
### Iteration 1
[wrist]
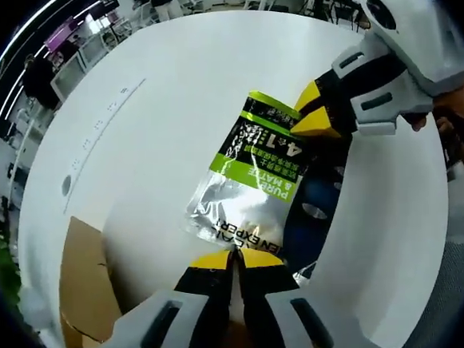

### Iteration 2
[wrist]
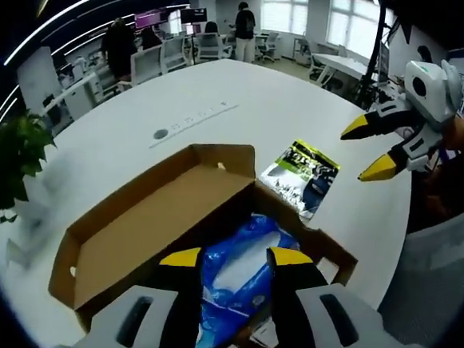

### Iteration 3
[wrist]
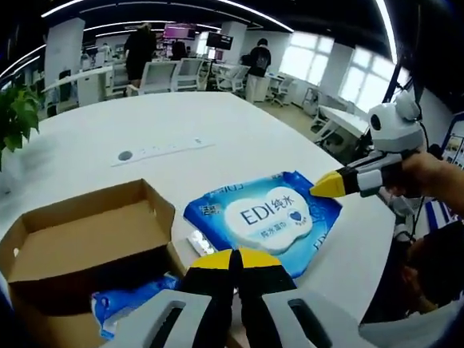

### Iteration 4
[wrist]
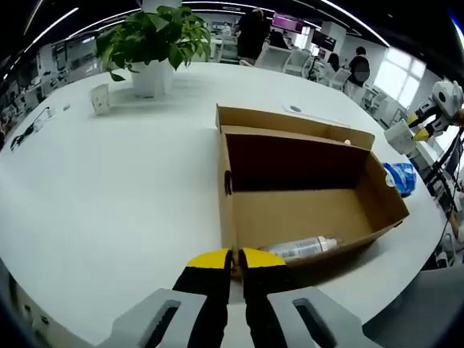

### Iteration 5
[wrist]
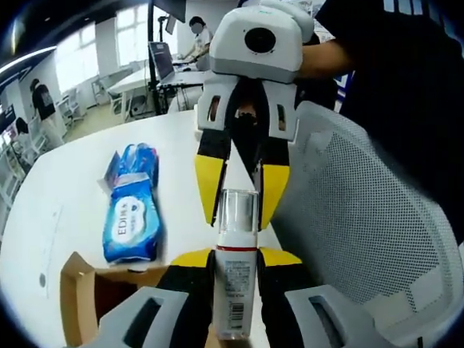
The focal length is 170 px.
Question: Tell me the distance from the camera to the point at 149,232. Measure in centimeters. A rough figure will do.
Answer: 26 cm

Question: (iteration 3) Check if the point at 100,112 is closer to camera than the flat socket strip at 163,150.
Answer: no

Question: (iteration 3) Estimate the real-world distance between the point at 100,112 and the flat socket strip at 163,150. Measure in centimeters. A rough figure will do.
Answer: 47 cm

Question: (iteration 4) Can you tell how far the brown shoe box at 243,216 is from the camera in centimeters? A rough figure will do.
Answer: 23 cm

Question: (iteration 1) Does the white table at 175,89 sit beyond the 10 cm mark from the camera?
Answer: yes

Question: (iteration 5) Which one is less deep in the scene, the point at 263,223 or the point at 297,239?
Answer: the point at 263,223

